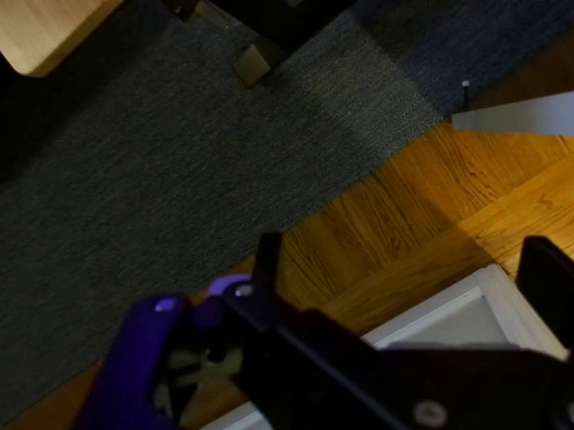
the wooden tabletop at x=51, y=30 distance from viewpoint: 44.6 cm
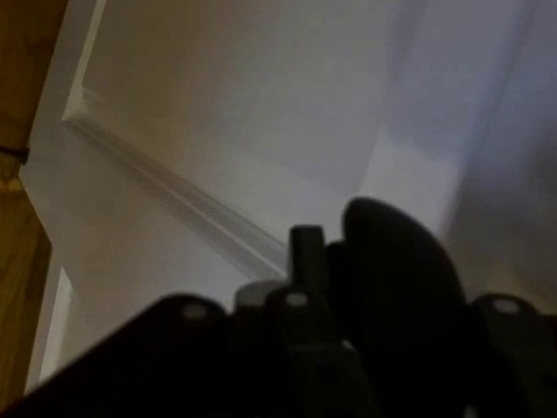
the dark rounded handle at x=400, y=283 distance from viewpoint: 14.2 cm
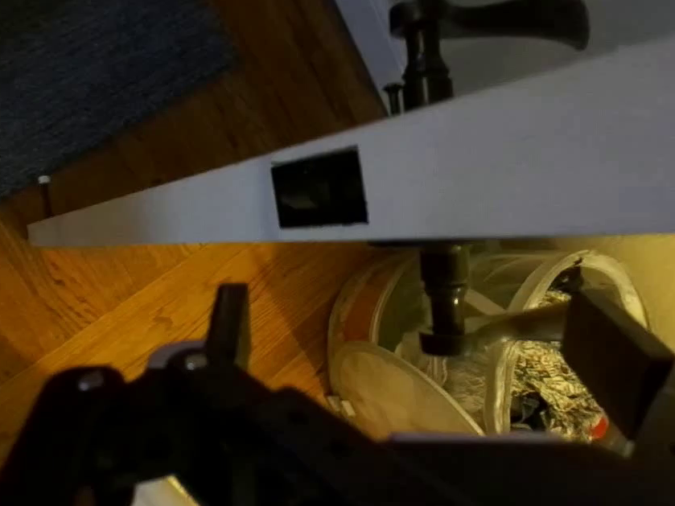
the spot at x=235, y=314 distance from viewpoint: 13.4 cm
